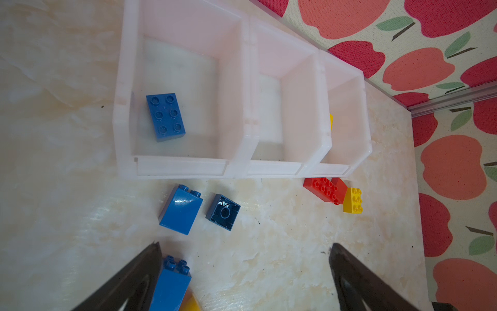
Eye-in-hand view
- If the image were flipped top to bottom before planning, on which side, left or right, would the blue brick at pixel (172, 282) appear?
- Left
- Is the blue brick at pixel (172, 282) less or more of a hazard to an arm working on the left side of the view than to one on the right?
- More
